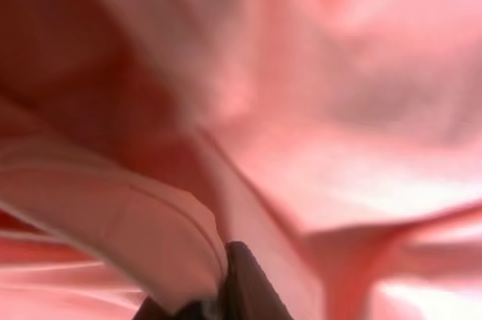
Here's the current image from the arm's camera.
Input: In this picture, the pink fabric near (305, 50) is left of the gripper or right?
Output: right
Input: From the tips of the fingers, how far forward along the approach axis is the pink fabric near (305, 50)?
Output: ~2.2 cm
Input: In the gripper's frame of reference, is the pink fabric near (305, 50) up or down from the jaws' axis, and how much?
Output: up: 4.2 cm
